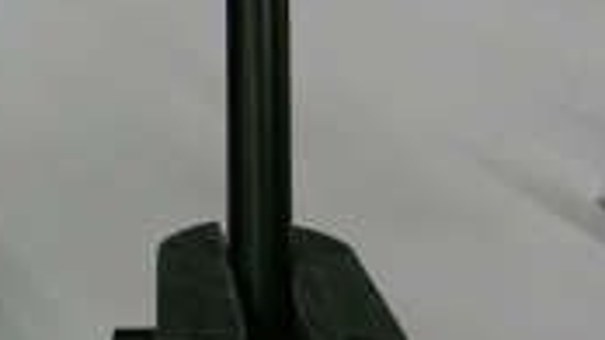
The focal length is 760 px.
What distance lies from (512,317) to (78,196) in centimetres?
16.5

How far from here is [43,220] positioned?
0.28m

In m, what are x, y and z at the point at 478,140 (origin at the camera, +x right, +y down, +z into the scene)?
(0.072, -0.011, 0.338)

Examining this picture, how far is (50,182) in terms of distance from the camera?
0.30 metres

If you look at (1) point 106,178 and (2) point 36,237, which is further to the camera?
(1) point 106,178

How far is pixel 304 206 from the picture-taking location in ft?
0.97

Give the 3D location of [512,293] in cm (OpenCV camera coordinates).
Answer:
(7.0, 4.2, 26.6)

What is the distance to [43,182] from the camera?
0.30 m

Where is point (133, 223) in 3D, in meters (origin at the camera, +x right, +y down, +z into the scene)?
(-0.064, 0.020, 0.281)

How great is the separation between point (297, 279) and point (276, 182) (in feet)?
0.04

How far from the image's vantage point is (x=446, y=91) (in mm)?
369

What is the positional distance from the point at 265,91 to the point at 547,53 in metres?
0.34

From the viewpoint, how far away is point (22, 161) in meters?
0.31

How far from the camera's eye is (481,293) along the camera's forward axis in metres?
0.27

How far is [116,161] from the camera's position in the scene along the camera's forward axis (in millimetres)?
311

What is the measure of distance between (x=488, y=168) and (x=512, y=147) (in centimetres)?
2.0

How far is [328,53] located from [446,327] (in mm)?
181

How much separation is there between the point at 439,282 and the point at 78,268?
0.13m

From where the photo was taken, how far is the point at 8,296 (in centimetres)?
24.7
